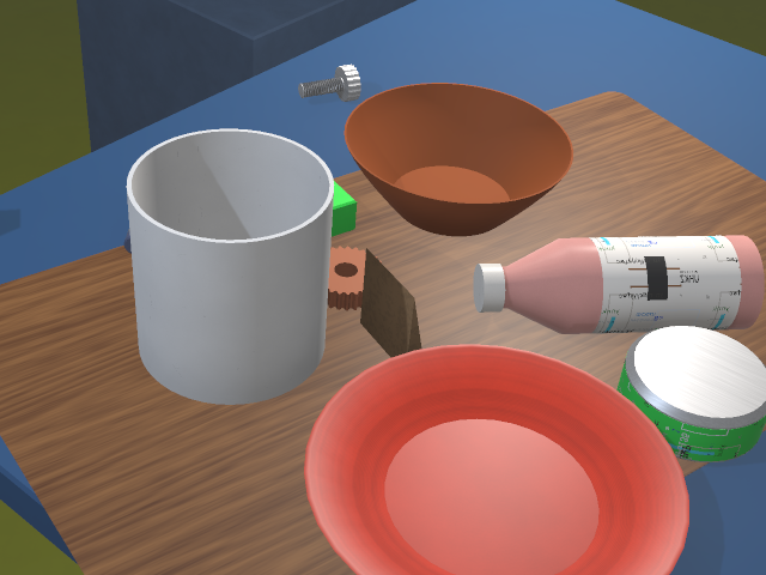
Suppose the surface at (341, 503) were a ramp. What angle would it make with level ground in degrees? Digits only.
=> 27
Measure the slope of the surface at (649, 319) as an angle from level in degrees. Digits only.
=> 82
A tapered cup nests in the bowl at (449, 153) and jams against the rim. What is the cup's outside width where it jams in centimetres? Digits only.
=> 16
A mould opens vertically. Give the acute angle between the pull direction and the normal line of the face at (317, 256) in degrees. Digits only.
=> 90
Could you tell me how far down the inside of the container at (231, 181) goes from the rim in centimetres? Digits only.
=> 11
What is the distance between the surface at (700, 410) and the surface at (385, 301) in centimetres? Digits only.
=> 19
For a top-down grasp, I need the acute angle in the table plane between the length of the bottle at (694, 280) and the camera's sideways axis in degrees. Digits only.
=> 7
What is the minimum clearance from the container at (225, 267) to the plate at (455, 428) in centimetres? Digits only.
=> 3
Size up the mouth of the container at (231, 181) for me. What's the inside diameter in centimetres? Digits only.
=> 11
